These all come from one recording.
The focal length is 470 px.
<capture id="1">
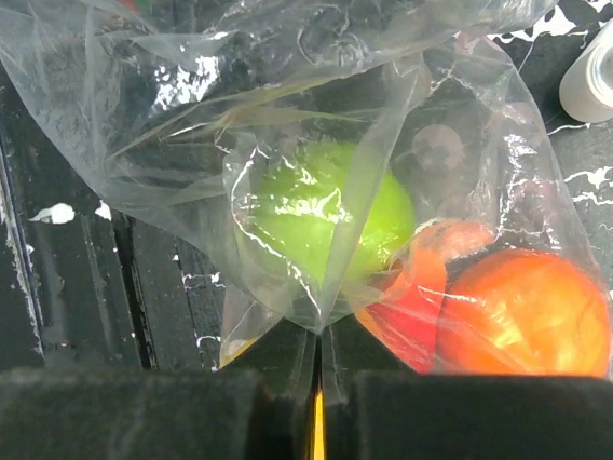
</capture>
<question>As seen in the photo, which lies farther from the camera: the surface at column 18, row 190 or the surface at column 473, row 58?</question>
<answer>The surface at column 18, row 190</answer>
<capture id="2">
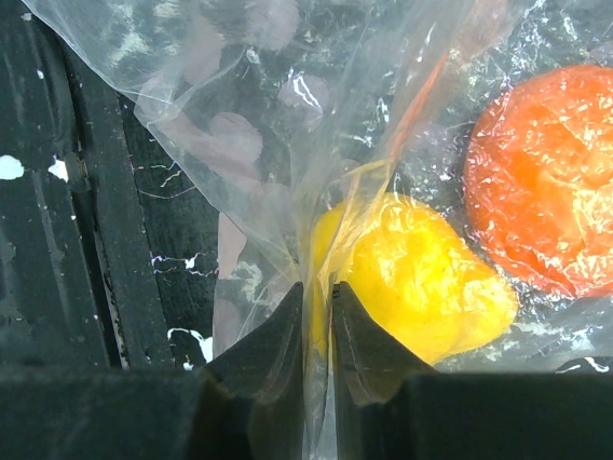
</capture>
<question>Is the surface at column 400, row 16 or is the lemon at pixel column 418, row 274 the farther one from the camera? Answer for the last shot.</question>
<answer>The surface at column 400, row 16</answer>
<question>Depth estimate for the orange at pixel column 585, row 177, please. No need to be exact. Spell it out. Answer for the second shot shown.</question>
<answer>One hundred fifty millimetres</answer>
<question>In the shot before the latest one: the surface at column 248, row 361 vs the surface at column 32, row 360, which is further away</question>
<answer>The surface at column 32, row 360</answer>
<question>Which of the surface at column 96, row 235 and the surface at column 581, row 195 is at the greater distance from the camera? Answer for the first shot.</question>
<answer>The surface at column 96, row 235</answer>
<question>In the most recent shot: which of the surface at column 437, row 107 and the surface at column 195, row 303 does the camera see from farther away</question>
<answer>The surface at column 195, row 303</answer>
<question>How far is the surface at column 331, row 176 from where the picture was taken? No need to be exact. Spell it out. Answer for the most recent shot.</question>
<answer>Two hundred seventeen millimetres</answer>
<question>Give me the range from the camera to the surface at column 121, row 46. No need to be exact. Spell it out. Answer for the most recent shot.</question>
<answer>Two hundred twenty-three millimetres</answer>
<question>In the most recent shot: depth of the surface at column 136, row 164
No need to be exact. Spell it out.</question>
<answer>Two hundred thirty-three millimetres</answer>
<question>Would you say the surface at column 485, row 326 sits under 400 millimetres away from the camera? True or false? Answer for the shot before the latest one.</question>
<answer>True</answer>
